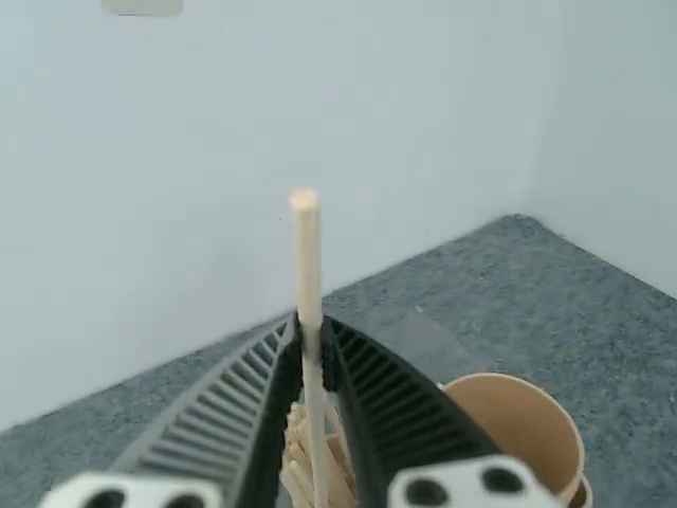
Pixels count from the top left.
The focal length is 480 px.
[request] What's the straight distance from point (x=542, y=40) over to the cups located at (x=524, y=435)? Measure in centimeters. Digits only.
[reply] 53.7
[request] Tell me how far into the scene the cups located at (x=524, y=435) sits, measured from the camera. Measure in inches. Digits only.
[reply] 10.8
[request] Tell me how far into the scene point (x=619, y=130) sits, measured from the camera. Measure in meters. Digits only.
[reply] 0.597
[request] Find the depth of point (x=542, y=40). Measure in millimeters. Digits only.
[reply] 620
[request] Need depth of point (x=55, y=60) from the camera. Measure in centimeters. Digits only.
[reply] 33.4
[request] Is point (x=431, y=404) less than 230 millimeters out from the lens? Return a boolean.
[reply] True
